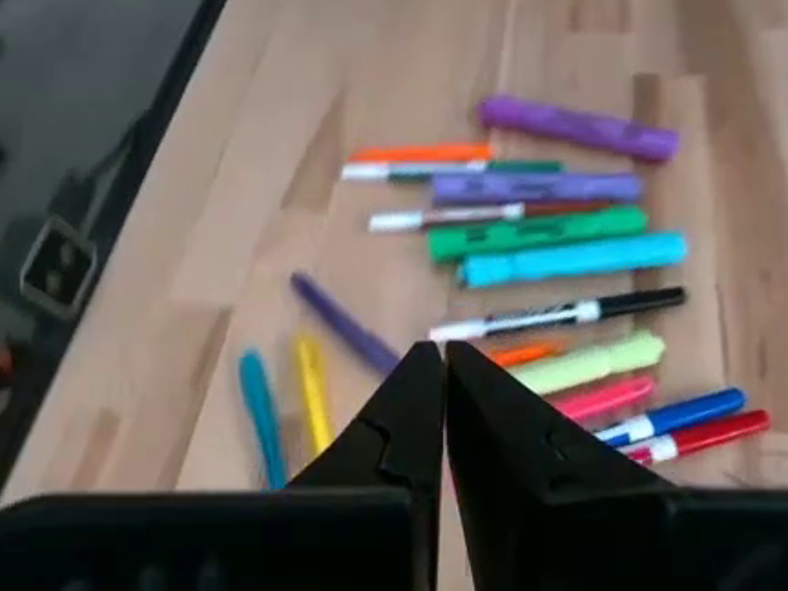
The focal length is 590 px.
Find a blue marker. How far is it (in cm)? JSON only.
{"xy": [621, 254], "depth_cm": 32.2}
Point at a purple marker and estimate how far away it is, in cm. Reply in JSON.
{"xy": [601, 132], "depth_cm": 36.4}
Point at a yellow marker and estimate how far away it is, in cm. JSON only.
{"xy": [309, 352], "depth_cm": 32.7}
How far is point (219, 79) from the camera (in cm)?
45.0
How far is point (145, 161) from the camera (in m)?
0.42
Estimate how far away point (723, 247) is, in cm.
33.3
